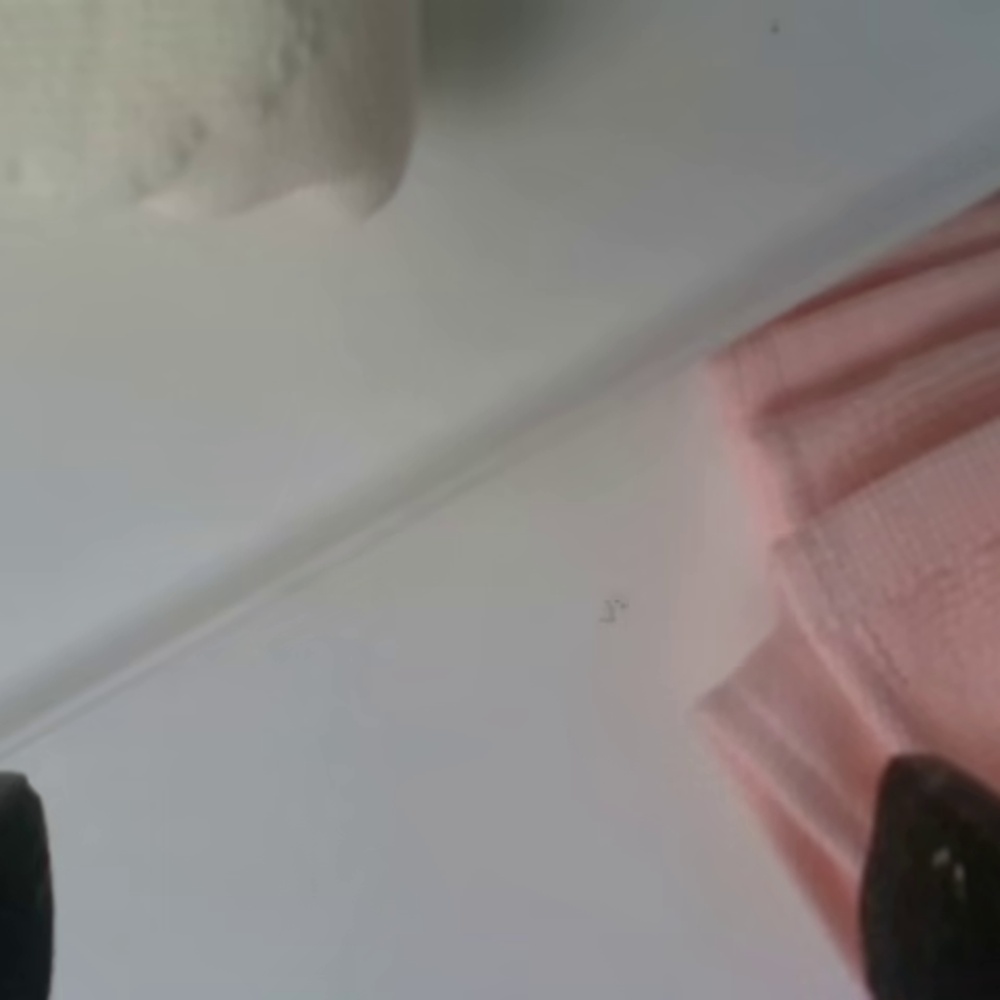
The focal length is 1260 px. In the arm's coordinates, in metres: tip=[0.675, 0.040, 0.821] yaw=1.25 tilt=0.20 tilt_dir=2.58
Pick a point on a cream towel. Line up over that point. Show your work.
Cream towel: pixel (65, 105)
Spot straight below the gripper: (400, 578)
Offset right in the picture ≈ -0.033 m
Offset up in the picture ≈ 0.067 m
Picture right, in the arm's axes = (cos(yaw), sin(yaw)) = (cos(1.25), sin(1.25)) = (0.315, 0.949)
Picture up, in the arm's axes = (-sin(yaw), cos(yaw)) = (-0.949, 0.315)
Move = offset right · picture right + offset up · picture up = -0.033 · (0.315, 0.949) + 0.067 · (-0.949, 0.315) = (-0.074, -0.010) m
Target = tip + move = (0.675, 0.040) + (-0.074, -0.010) = (0.601, 0.030) m
Distance to move = √((-0.074)² + (-0.010)²) = 0.075 m
Lined up to begin with (within 0.02 m)? 0.075 ≥ 0.02, so no
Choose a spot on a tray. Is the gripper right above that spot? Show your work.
Tray: pixel (42, 461)
Spot straight below the gripper: (400, 578)
Offset right in the picture ≈ -0.056 m
Offset up in the picture ≈ 0.023 m
Picture right, in the arm's axes = (cos(yaw), sin(yaw)) = (cos(1.25), sin(1.25)) = (0.315, 0.949)
Picture up, in the arm's axes = (-sin(yaw), cos(yaw)) = (-0.949, 0.315)
Move = offset right · picture right + offset up · picture up = -0.056 · (0.315, 0.949) + 0.023 · (-0.949, 0.315) = (-0.039, -0.046) m
Target = tip + move = (0.675, 0.040) + (-0.039, -0.046) = (0.636, -0.006) m
Distance to move = √((-0.039)² + (-0.046)²) = 0.060 m
Lined up (within 0.02 m)? 0.060 ≥ 0.02, so no
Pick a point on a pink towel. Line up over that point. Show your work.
Pink towel: pixel (917, 542)
Spot straight below the gripper: (400, 578)
Offset right in the picture ≈ 0.084 m
Offset up in the picture ≈ 0.006 m
Picture right, in the arm's axes = (cos(yaw), sin(yaw)) = (cos(1.25), sin(1.25)) = (0.315, 0.949)
Picture up, in the arm's axes = (-sin(yaw), cos(yaw)) = (-0.949, 0.315)
Move = offset right · picture right + offset up · picture up = 0.084 · (0.315, 0.949) + 0.006 · (-0.949, 0.315) = (0.021, 0.082) m
Target = tip + move = (0.675, 0.040) + (0.021, 0.082) = (0.696, 0.122) m
Distance to move = √(0.021² + 0.082²) = 0.085 m
Lined up to begin with (within 0.02 m)? 0.085 ≥ 0.02, so no
